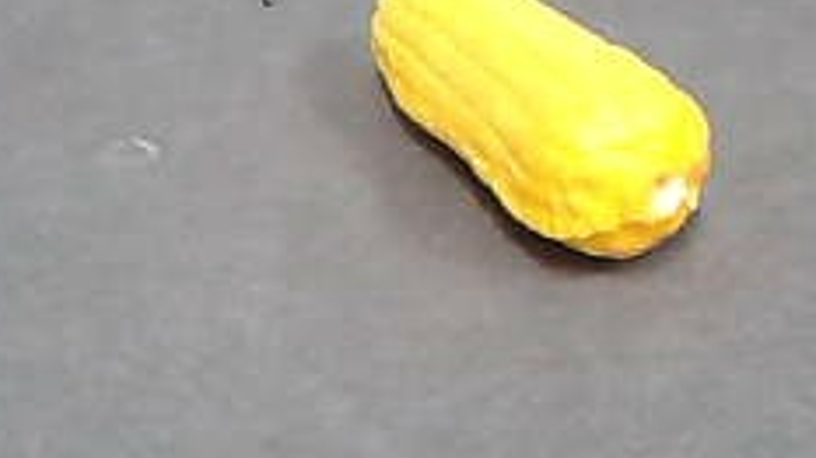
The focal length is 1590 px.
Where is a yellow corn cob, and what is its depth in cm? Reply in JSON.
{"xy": [583, 141], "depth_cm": 34.9}
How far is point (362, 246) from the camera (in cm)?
37.9
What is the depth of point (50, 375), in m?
0.339
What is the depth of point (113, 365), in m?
0.343
